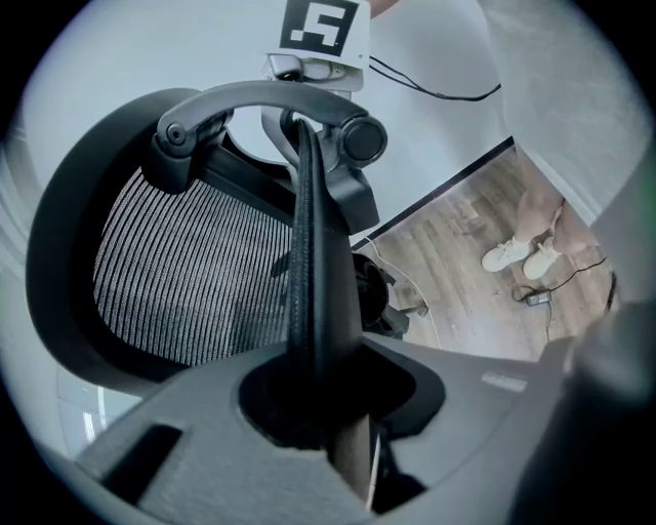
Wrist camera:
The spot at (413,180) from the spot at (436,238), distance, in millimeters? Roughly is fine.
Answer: 378
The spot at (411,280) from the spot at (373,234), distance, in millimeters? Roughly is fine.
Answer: 440
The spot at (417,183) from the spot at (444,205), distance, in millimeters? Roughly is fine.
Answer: 248
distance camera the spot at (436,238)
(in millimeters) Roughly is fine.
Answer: 854
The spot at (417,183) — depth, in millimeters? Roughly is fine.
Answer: 795
